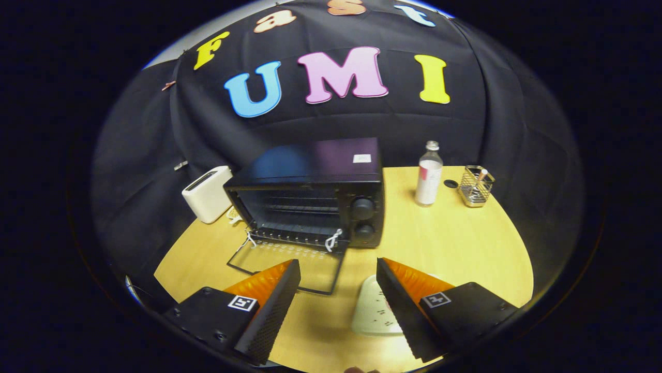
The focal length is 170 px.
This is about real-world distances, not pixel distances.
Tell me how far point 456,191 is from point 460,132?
463mm

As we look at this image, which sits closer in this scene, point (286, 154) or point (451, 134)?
point (286, 154)

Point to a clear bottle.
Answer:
[430,176]

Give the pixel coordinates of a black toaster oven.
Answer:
(315, 191)

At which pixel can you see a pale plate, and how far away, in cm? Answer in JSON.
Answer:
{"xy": [372, 311], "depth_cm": 21.4}

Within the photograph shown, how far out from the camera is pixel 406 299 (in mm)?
73

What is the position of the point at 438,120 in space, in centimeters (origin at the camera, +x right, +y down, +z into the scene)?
(48.1, -39.2, 61.9)

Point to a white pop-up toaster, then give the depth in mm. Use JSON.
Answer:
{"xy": [209, 193], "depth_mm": 473}

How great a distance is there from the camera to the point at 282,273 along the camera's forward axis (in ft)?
0.37

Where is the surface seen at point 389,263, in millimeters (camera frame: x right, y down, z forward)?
(45, 67, 125)

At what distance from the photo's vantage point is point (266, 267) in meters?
0.33

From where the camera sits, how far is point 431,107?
0.59 m

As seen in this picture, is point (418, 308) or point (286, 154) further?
point (286, 154)

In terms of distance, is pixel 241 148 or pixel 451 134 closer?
pixel 451 134

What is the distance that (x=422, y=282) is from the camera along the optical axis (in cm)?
8.7

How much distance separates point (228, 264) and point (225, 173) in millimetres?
386

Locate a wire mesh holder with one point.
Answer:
(476, 185)

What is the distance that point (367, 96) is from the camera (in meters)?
0.60

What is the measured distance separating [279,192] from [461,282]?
1.656 ft

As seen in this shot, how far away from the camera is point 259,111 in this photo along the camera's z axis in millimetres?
653

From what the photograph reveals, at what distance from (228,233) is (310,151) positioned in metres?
0.38

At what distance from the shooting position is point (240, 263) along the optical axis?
340mm
